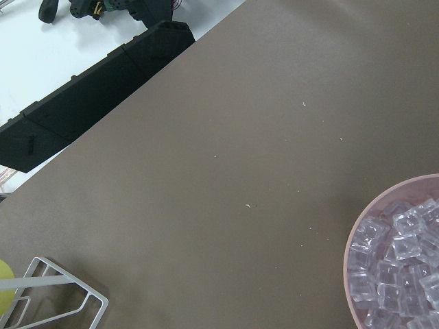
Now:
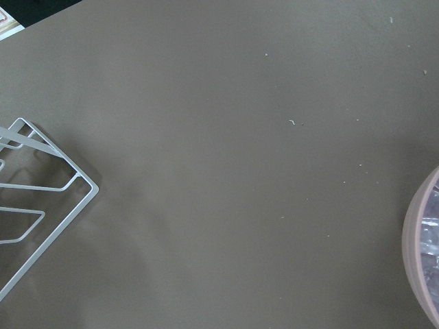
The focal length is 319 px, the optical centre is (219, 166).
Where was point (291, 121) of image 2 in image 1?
[247, 205]
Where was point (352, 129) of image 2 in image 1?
[297, 200]
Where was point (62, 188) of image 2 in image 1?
[79, 309]
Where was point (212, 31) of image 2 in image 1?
[170, 147]
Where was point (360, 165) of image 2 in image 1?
[310, 228]
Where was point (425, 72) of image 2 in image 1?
[341, 138]
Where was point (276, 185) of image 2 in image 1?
[248, 261]
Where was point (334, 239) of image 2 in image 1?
[306, 296]
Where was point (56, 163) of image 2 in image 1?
[71, 286]
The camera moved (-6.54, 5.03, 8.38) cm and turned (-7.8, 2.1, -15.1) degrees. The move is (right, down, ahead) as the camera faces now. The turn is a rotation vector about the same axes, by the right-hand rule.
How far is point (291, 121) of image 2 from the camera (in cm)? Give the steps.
In image 1: (247, 205)
Lens distortion: small
With the camera's turn undone = (247, 205) rotated by (7.8, -2.1, 15.1) degrees = (230, 166)
Parallax in x = 230 - 291 = -61 px
Pixels from centre = 230 - 219 = 11 px
Depth = (focal length * move right - pixels from centre * move ahead) / parallax = (319 * (-6.54) - 11 * 8.38) / (-61) = (-2086.26 - 92.18) / (-61) = -2178.44 / (-61) = 35.7 cm
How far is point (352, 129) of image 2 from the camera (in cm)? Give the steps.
In image 1: (297, 200)
Lens distortion: small
With the camera's turn undone = (297, 200) rotated by (7.8, -2.1, 15.1) degrees = (278, 174)
Parallax in x = 278 - 352 = -74 px
Pixels from centre = 278 - 219 = 59 px
Depth = (focal length * move right - pixels from centre * move ahead) / parallax = (319 * (-6.54) - 59 * 8.38) / (-74) = (-2086.26 - 494.42) / (-74) = -2580.68 / (-74) = 34.9 cm
